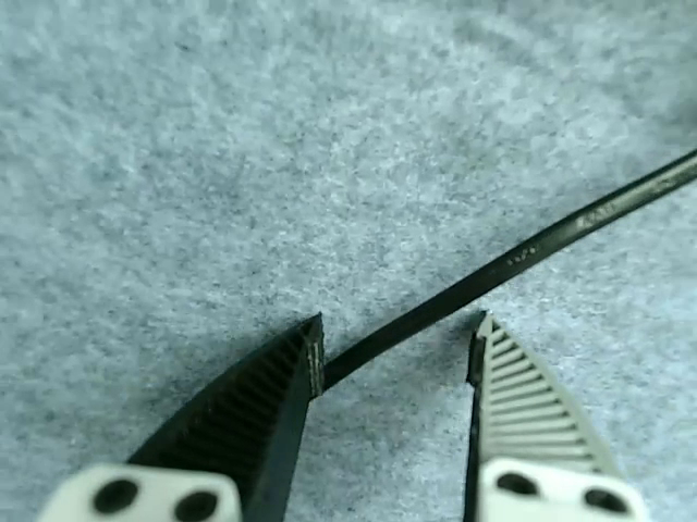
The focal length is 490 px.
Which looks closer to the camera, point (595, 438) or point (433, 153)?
point (595, 438)

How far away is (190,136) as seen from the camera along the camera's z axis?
104 millimetres

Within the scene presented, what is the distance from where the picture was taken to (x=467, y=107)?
3.99 inches

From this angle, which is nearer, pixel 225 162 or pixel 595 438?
pixel 595 438

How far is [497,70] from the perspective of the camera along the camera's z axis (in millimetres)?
98

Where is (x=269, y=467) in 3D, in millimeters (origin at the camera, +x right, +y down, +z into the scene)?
(-14, 36, 85)

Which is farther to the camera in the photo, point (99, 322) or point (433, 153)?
point (99, 322)

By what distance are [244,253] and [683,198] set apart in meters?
0.10

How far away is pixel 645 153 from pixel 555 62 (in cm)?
2.9

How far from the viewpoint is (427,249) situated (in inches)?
4.61

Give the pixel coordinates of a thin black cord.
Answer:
(512, 262)

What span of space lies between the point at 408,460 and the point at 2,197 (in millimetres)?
130

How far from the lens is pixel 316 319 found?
4.87 inches

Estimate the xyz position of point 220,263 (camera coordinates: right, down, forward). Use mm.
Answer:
(-31, 1, 119)

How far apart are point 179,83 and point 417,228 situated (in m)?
0.06

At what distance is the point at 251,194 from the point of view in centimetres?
11.0

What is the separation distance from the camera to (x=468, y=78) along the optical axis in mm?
99

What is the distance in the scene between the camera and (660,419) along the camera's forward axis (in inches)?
5.70
